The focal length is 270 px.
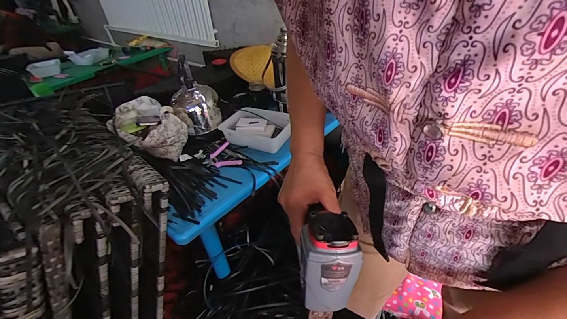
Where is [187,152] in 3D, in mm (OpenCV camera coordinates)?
(-373, -27, 1032)

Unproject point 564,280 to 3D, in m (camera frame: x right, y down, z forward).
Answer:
(0.225, 0.097, 0.214)

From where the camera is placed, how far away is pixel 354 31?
16.1cm

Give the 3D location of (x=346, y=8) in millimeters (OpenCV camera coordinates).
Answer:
(37, -89, 157)

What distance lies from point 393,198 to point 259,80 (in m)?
1.131

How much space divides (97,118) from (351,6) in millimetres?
1165

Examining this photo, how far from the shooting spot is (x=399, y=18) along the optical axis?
136 mm

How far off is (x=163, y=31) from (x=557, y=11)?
8.864ft

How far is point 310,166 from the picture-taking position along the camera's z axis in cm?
38.0

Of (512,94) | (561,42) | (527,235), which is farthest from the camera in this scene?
(527,235)

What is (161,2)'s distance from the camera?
7.071 feet

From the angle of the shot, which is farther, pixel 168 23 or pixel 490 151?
pixel 168 23

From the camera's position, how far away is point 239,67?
144.4cm

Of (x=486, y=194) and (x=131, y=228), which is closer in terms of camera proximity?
(x=486, y=194)

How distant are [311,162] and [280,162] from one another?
59.9 cm

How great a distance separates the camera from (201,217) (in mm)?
796

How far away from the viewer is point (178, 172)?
94.4cm

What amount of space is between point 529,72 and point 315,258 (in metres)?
0.223

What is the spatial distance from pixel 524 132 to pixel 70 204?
2.684 feet

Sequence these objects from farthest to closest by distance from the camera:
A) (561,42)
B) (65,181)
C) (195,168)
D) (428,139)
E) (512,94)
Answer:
(195,168) > (65,181) > (428,139) > (512,94) > (561,42)

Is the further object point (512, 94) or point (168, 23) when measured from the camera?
point (168, 23)

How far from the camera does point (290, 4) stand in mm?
213

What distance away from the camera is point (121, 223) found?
0.683m
